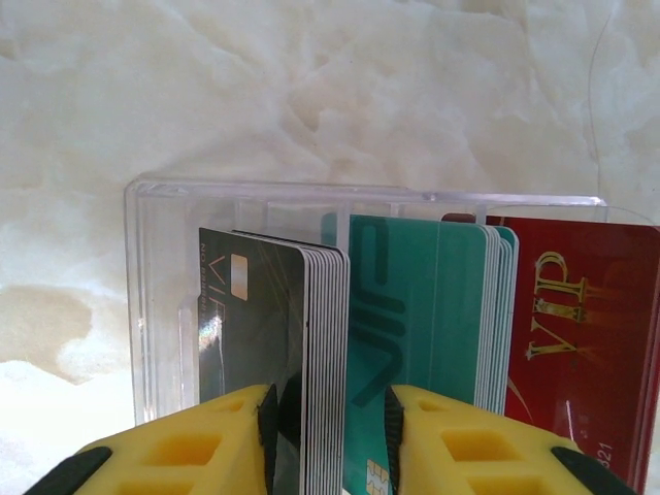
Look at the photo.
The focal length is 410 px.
Estimate the distance that separates the spot at pixel (427, 69) and the spot at pixel (338, 90). Use centimeters. Answer: 3.6
What depth does the camera see the spot at pixel (72, 203) at? Use centimeters. Answer: 11.8
How far from the camera would you say the spot at pixel (559, 77) is? Use centimeters. Answer: 16.9
Okay, the spot at pixel (338, 90) versus the spot at pixel (298, 319): which one's closer to the camera? Answer: spot at pixel (298, 319)
Who's farther from the camera here, the spot at pixel (107, 133) or the spot at pixel (427, 69)? Answer: spot at pixel (427, 69)
Can you measure the spot at pixel (107, 133) to the spot at pixel (288, 130)? Use centimeters. Answer: 5.4
Is distance camera to the spot at pixel (288, 130) smaller than 9 cm? Write 1 for yes and 0 for no. Answer: 0
